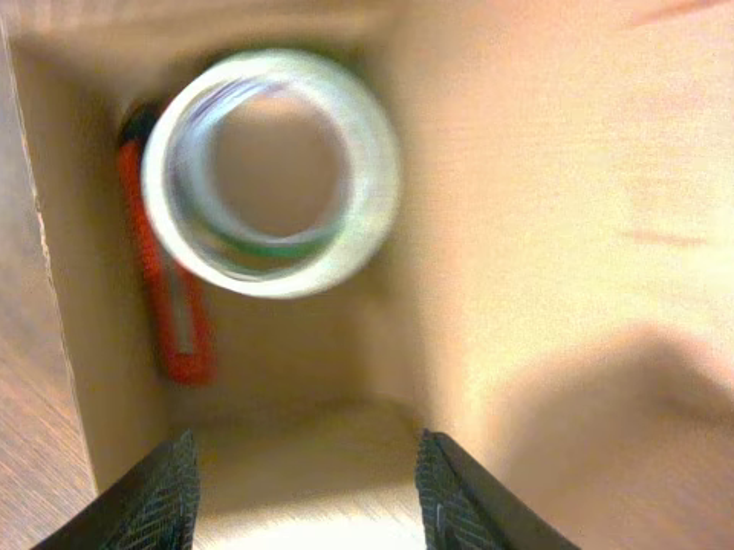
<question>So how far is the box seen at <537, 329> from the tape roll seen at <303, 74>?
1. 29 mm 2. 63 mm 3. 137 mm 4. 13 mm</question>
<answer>3</answer>
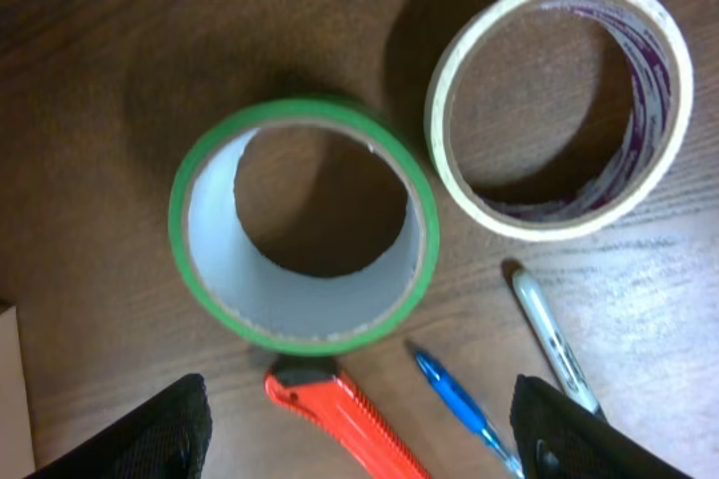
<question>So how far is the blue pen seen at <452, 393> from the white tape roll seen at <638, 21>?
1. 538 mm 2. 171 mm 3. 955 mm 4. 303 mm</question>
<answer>2</answer>
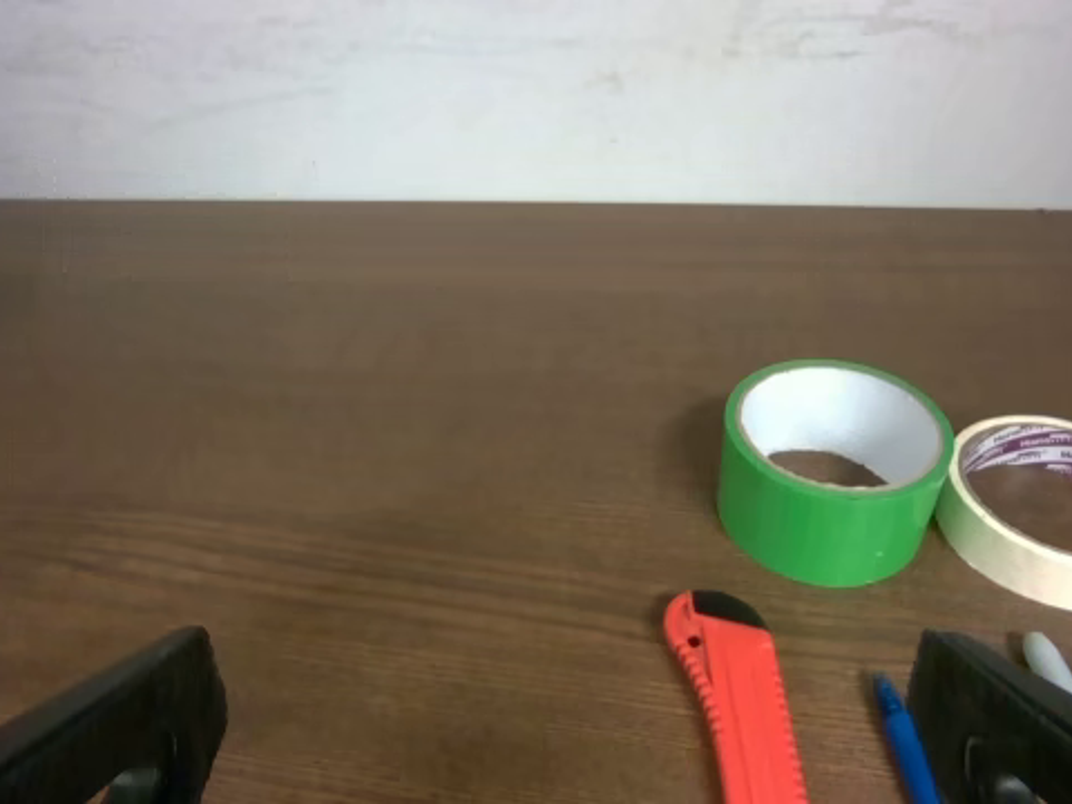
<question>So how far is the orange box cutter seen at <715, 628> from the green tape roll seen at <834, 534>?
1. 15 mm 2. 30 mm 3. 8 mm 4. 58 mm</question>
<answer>4</answer>
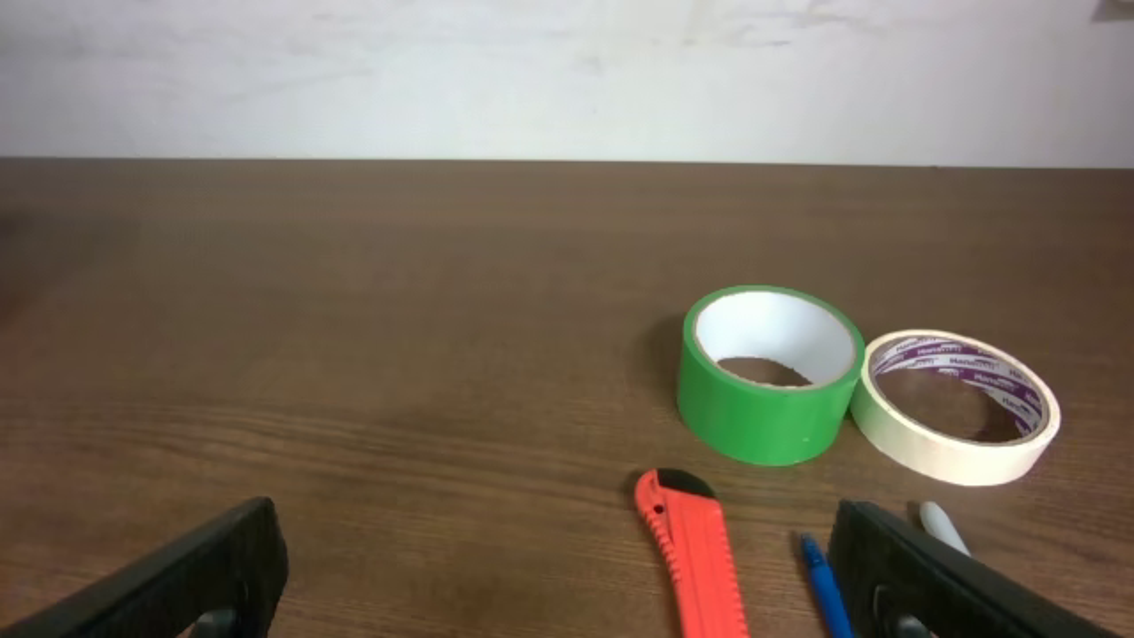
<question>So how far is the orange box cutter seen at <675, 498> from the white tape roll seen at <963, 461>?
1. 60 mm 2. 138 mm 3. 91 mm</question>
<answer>2</answer>
